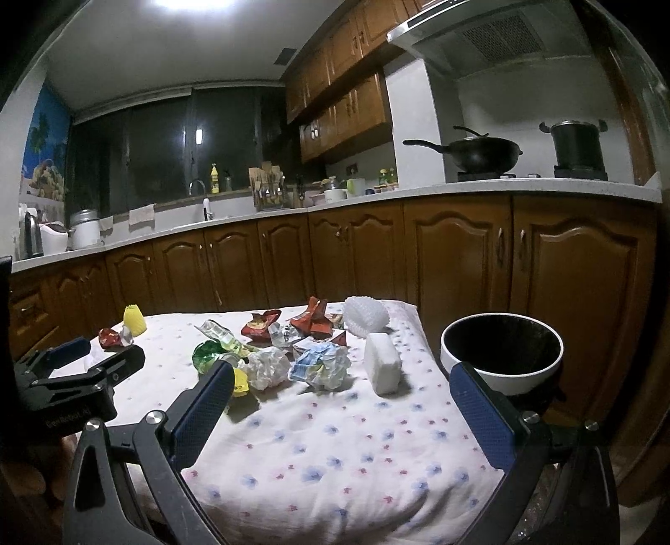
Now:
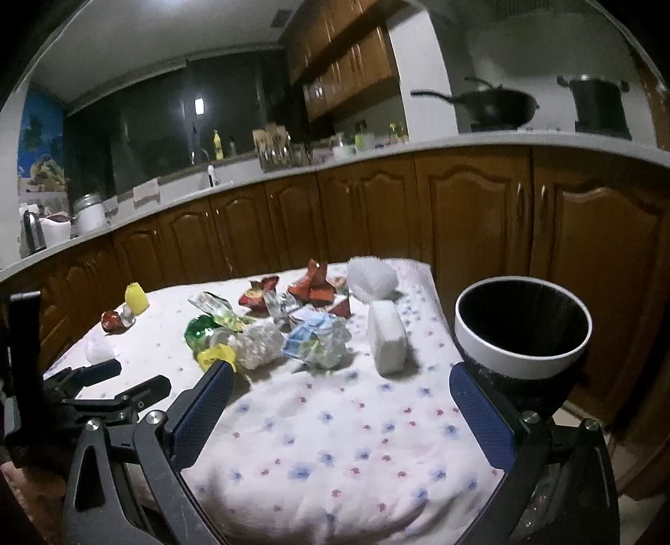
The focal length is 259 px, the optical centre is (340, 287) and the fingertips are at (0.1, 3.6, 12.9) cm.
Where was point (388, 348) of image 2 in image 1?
[385, 371]
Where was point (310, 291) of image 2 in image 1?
[311, 324]
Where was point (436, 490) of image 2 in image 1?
[435, 482]
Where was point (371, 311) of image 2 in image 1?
[369, 341]
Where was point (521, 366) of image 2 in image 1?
[500, 382]
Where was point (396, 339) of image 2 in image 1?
[392, 363]
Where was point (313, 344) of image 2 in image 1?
[318, 368]
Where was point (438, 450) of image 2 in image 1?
[432, 451]
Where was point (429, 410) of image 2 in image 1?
[422, 421]
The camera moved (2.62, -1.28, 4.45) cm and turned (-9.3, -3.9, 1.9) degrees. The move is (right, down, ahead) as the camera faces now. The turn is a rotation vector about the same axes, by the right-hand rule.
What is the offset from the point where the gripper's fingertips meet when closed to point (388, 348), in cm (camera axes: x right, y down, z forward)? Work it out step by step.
Match in image 1: (385, 371)
Lens distortion: too large to triangulate
Depth by eye ≈ 24.5 cm
Right of the camera ≈ 4.7 cm
Down from the camera ≈ 5.9 cm
From the fingertips = (right, down, depth) − fingertips = (4.7, 5.9, 24.5) − (0.1, 3.6, 12.9) = (4.6, 2.3, 11.6) cm
Between the fingers? no
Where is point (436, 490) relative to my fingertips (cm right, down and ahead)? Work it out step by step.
Match in image 1: (435, 482)
Lens distortion: too large to triangulate
Depth by eye ≈ 13.3 cm
Right of the camera ≈ 6.9 cm
Down from the camera ≈ 14.6 cm
From the fingertips = (right, down, depth) − fingertips = (6.9, 14.6, 13.3) − (0.1, 3.6, 12.9) = (6.8, 11.0, 0.4) cm
Between the fingers? no
